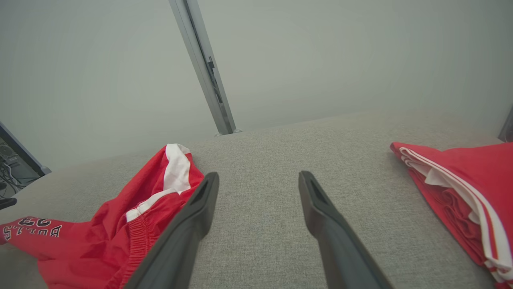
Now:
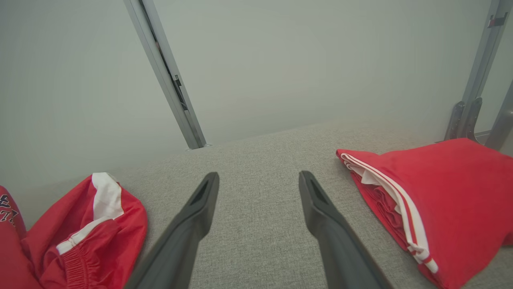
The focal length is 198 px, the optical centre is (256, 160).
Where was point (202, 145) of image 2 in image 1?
[232, 131]
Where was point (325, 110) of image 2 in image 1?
[366, 97]
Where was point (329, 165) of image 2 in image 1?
[381, 160]
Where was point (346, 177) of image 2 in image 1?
[402, 174]
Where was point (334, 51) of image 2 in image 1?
[382, 31]
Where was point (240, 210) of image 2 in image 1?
[282, 202]
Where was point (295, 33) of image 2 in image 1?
[340, 10]
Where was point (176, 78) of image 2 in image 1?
[210, 60]
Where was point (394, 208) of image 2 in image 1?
[468, 215]
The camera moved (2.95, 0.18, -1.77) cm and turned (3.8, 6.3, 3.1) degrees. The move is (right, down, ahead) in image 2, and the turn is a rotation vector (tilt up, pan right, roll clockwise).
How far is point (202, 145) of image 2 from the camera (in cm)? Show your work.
Match in image 1: (232, 131)
Lens distortion: small
With the camera's turn undone = (232, 131) rotated by (-3.8, -6.3, -3.1) degrees = (209, 146)
Disparity in x = 209 - 202 = 7 px, too small to triangulate
Depth: about 79.3 cm
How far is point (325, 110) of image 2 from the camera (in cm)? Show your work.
Match in image 1: (366, 97)
Lens distortion: small
With the camera's turn undone = (366, 97) rotated by (-3.8, -6.3, -3.1) degrees = (334, 109)
Disparity in x = 334 - 325 = 9 px, too small to triangulate
Depth: about 71.3 cm
